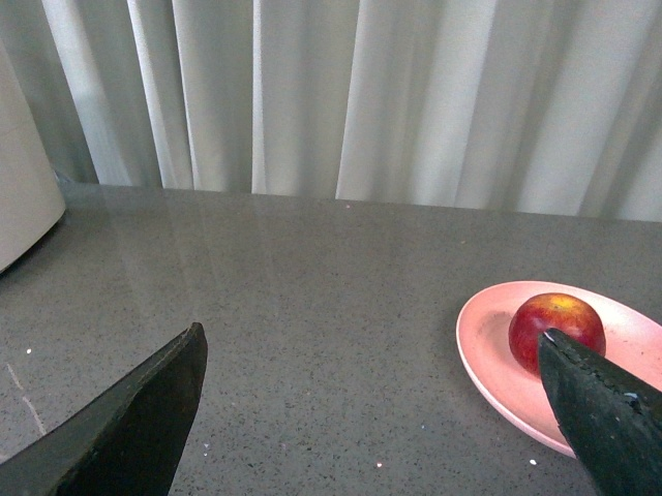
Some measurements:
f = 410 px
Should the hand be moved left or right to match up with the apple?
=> Right.
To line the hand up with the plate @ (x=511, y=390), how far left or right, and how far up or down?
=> Right: 15.8 cm, then down: 22.8 cm.
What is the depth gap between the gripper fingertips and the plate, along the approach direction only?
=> Approximately 18.7 cm.
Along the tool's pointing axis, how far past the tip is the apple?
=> Approximately 21.6 cm.
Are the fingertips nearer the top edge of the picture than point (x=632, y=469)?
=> Yes.
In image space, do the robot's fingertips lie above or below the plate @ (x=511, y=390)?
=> Above.
